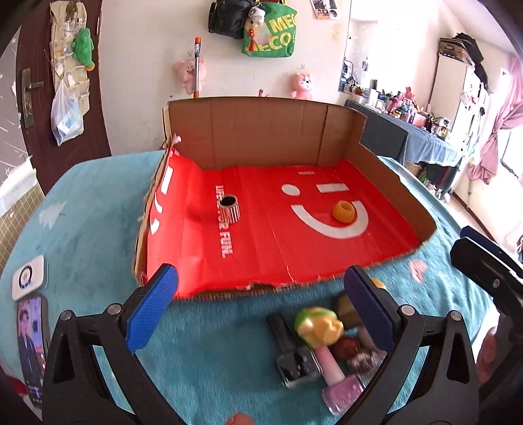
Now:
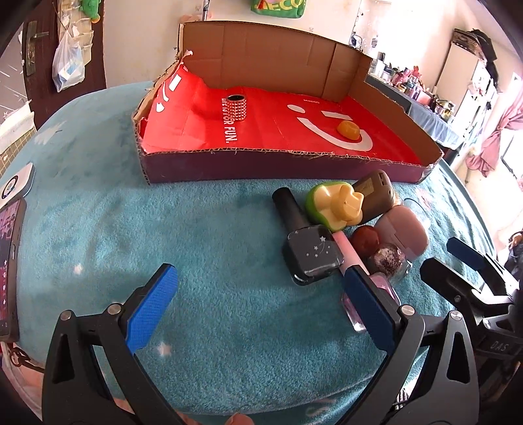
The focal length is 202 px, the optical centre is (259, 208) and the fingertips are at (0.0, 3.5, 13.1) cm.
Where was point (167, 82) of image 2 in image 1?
[159, 185]
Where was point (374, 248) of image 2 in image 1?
[352, 354]
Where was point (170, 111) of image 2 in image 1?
[165, 226]
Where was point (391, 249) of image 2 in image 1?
[367, 353]
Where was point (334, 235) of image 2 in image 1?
[316, 352]
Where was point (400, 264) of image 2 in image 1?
[372, 365]
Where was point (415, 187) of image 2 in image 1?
[409, 260]
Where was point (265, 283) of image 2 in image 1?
[261, 388]
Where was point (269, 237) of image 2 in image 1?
[264, 354]
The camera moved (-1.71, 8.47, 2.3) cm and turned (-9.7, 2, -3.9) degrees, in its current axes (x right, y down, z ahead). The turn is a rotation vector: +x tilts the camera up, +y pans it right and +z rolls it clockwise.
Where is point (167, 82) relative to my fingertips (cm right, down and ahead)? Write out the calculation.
In image 1: (159, 185)
Lens distortion: too large to triangulate
Estimated depth ≈ 19.5 cm
Right of the camera ≈ -11.4 cm
Down from the camera ≈ -15.6 cm
Offset = (right, down, depth) − fingertips = (-11.4, -15.6, 19.5) − (0.0, 3.5, 13.1) = (-11.4, -19.1, 6.4) cm
Between the fingers? no
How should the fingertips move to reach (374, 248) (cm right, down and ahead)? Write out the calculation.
In image 1: (352, 354)
Lens distortion: too large to triangulate
Estimated depth ≈ 13.3 cm
Right of the camera ≈ 8.7 cm
Down from the camera ≈ 3.0 cm
Offset = (right, down, depth) − fingertips = (8.7, 3.0, 13.3) − (0.0, 3.5, 13.1) = (8.7, -0.5, 0.2) cm
Between the fingers? no
